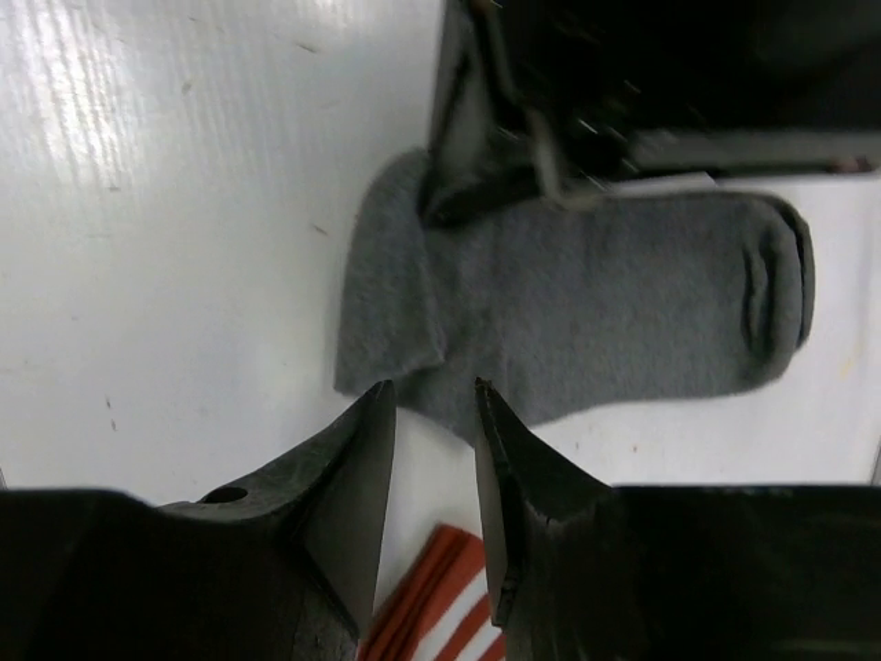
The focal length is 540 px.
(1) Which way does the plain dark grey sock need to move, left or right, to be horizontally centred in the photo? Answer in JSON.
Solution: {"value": "left"}
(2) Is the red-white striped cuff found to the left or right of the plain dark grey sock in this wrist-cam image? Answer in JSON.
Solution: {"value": "left"}
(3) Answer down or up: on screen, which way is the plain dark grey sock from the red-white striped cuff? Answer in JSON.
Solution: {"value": "up"}
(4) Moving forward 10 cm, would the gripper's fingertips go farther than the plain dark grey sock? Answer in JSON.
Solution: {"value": true}
